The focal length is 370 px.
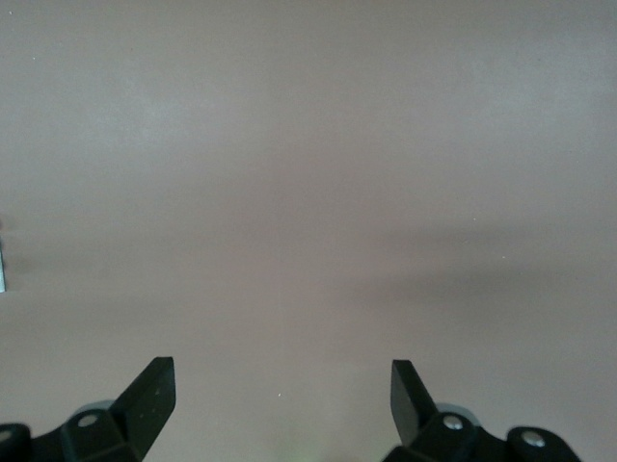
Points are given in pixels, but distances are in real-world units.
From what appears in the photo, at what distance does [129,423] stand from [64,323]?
1.939ft

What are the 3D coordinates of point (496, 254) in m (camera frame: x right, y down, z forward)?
(0.287, 0.034, 0.576)

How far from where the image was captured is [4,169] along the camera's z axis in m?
0.544

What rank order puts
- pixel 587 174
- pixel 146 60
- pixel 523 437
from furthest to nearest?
pixel 587 174, pixel 146 60, pixel 523 437

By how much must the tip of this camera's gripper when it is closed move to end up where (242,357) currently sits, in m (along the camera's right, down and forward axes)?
(-0.101, 0.144, 0.442)

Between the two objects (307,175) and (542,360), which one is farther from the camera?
(542,360)

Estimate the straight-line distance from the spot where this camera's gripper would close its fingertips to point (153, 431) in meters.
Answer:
0.057

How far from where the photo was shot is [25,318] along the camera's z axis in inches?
23.18

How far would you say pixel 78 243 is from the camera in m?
0.566

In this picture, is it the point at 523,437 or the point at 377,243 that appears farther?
the point at 377,243

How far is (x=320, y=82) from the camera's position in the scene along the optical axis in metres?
0.525

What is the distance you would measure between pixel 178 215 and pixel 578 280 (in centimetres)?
63.2

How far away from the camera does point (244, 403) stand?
62.2 cm

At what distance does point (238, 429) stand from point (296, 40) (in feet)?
2.043

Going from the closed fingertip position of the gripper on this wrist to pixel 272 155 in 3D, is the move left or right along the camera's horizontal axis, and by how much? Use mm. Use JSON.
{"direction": "left", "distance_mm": 45}

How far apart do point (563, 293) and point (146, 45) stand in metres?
0.729

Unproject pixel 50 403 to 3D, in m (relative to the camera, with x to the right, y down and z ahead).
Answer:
(-0.435, 0.287, 0.618)

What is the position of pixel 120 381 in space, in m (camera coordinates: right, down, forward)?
(-0.314, 0.247, 0.612)

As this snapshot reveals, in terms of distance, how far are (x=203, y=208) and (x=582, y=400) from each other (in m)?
0.701

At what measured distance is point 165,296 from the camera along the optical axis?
1.917ft

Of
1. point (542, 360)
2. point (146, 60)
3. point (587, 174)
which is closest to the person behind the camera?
point (146, 60)

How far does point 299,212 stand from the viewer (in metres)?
0.560

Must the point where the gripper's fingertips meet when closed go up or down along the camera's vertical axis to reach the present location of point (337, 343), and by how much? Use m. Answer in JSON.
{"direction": "down", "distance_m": 0.119}

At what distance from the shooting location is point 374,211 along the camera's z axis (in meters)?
0.562

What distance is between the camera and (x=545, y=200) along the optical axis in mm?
561

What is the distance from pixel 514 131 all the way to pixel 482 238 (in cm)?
16.3

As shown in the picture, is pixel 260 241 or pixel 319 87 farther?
pixel 260 241
